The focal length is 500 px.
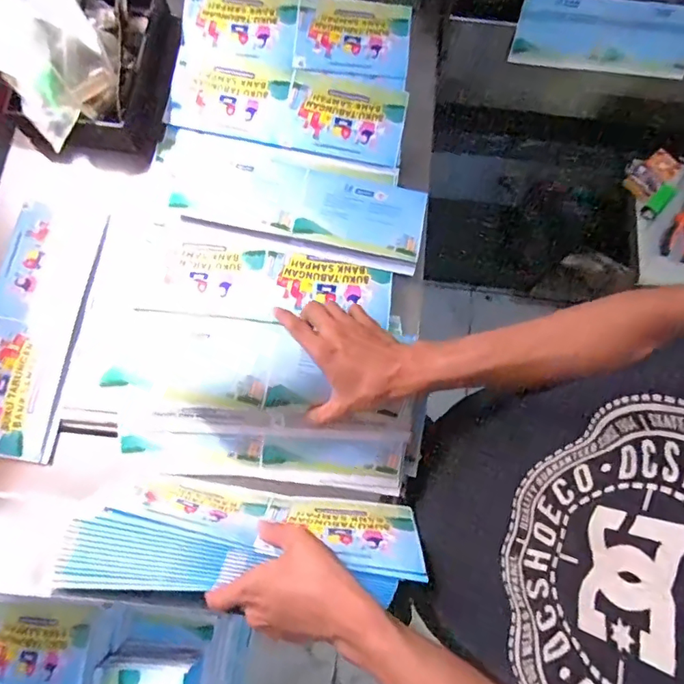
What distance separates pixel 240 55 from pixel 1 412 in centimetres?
55.6

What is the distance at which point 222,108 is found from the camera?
0.654 metres

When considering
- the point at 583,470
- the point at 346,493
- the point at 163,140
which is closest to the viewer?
the point at 583,470

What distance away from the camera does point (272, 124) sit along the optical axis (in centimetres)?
65.1

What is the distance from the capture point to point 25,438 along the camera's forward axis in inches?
22.62

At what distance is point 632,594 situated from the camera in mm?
270

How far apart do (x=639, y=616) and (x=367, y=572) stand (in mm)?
241

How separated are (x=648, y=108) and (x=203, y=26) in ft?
2.933

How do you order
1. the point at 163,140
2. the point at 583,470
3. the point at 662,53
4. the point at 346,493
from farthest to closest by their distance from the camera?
the point at 662,53 > the point at 163,140 > the point at 346,493 > the point at 583,470

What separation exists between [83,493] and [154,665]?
31.8cm

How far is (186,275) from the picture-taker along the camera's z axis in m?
0.602

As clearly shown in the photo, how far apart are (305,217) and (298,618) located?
1.421 feet

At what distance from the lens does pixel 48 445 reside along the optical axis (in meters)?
0.580

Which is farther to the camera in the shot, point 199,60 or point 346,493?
point 199,60

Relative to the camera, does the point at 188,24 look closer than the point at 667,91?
Yes

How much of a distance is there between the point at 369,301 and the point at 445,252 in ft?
3.095

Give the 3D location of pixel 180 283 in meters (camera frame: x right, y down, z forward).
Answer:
(-0.198, -0.072, 0.601)

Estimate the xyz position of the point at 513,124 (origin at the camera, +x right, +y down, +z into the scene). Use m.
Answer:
(0.378, -0.482, 1.090)

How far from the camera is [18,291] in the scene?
0.608 metres

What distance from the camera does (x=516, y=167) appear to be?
1203 mm

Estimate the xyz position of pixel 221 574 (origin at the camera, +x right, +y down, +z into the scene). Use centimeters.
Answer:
(-10.9, 20.9, 45.1)

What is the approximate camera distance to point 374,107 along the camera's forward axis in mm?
656
